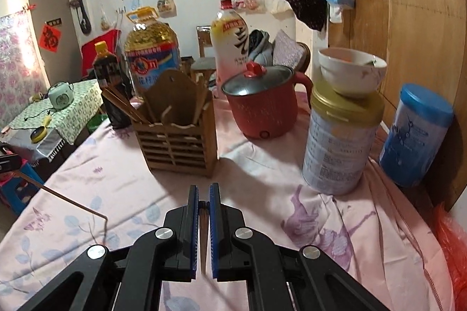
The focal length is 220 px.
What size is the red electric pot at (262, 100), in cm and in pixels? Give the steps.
Real size ≈ 16.4 cm
Opposite edges: (254, 139), (263, 66)
Size in pixels = √((263 − 254)² + (139 − 66)²) = 74 px
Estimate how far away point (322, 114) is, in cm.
28.5
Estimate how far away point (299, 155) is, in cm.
42.3
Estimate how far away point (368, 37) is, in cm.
53.8
